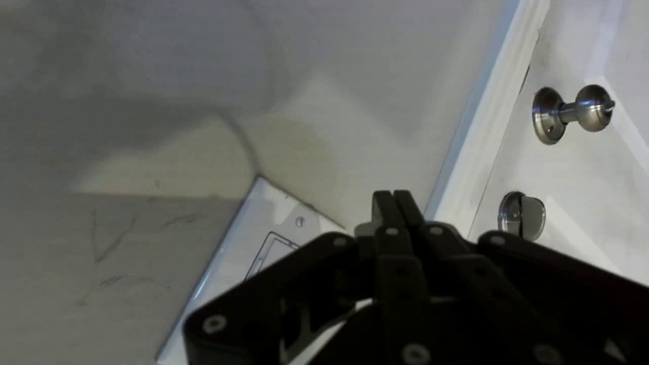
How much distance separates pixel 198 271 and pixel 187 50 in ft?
0.443

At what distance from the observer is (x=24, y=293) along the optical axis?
185mm

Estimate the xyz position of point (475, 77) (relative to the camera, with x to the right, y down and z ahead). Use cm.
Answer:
(14.7, -10.5, 36.7)

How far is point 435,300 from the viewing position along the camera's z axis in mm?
96

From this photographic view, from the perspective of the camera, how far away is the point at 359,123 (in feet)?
0.958

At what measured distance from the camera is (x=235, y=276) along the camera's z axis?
23.5 centimetres

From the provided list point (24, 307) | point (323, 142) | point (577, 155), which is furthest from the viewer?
point (577, 155)

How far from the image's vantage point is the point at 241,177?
0.794 ft

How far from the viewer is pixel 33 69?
0.190 m

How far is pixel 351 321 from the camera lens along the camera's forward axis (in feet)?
0.299

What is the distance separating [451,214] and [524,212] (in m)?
0.123

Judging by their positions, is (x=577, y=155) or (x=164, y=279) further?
(x=577, y=155)

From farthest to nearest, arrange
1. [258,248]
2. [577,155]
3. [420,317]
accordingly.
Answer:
1. [577,155]
2. [258,248]
3. [420,317]

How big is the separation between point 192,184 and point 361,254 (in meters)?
0.140

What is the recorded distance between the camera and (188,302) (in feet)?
0.731

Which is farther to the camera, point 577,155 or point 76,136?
point 577,155

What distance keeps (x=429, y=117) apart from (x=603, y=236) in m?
0.384

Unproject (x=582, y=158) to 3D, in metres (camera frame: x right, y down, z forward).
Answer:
(0.344, -0.034, 0.500)

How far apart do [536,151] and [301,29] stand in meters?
0.327

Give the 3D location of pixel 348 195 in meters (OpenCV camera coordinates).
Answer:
(0.017, 0.009, 0.285)

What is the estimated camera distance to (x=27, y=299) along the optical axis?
0.186 m

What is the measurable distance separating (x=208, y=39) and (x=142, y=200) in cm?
10.7
